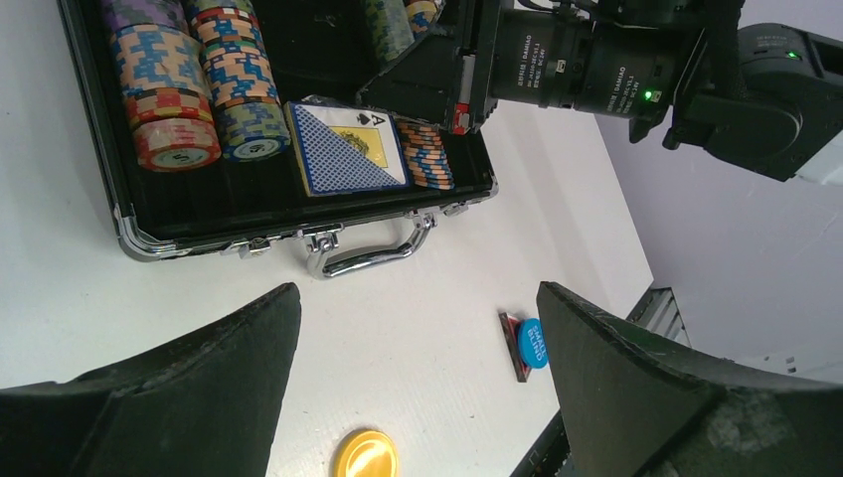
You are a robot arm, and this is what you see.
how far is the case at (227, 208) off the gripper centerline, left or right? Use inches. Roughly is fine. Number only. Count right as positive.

-4

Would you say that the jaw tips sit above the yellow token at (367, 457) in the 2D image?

yes

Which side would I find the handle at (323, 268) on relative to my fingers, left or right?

left

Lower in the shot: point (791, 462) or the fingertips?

point (791, 462)

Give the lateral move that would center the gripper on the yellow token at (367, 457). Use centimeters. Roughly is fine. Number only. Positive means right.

-4

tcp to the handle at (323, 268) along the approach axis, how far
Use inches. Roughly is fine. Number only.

3

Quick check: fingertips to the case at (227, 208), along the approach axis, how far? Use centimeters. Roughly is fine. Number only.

9

